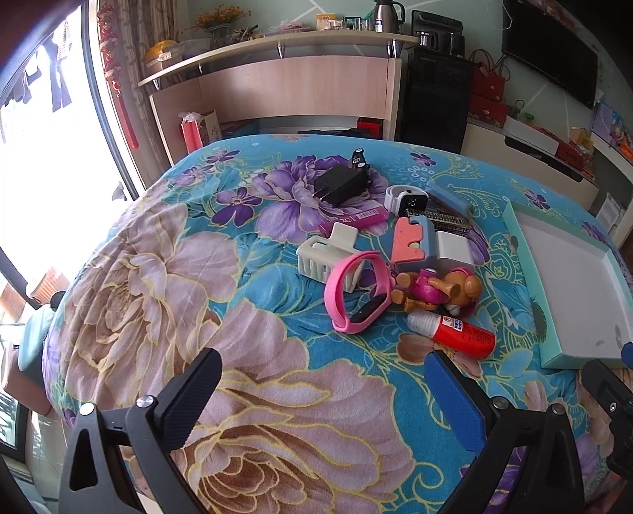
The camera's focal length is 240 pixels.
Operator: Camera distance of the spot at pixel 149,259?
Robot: That's 232 millimetres.
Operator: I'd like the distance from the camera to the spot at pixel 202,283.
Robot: It's roughly 213 millimetres from the lens.
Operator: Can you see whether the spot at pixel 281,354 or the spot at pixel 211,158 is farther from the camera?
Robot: The spot at pixel 211,158, it's more distant.
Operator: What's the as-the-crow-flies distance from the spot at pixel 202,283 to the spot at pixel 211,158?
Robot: Roughly 314 millimetres.
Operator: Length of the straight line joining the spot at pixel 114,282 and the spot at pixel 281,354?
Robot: I'd say 223 millimetres.
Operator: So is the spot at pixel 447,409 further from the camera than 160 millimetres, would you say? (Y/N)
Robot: N
